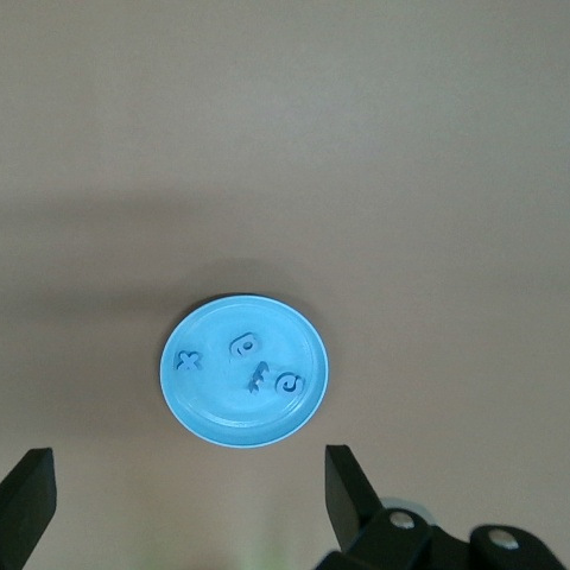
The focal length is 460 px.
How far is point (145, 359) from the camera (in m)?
0.561
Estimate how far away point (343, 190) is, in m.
0.506
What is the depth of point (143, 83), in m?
0.475
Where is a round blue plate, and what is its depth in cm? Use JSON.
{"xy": [245, 361], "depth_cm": 55.9}
